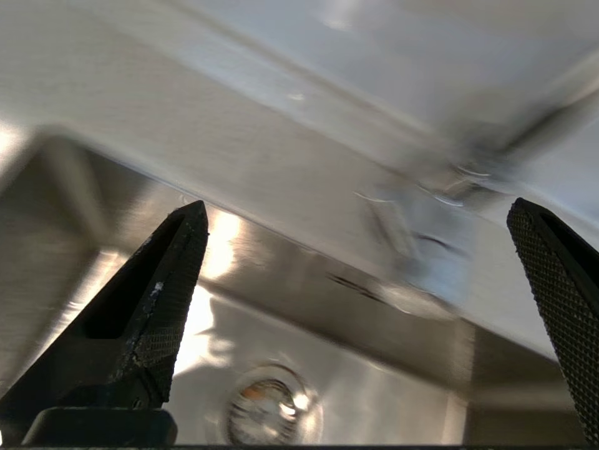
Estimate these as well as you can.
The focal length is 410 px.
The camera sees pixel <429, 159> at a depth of 328 millimetres.
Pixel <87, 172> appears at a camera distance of 330 millimetres.
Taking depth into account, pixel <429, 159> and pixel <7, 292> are 358 millimetres apart.
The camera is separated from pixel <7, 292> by 339 millimetres.
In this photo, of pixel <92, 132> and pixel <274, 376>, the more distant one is pixel <274, 376>.
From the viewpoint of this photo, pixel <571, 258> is 88 millimetres away.
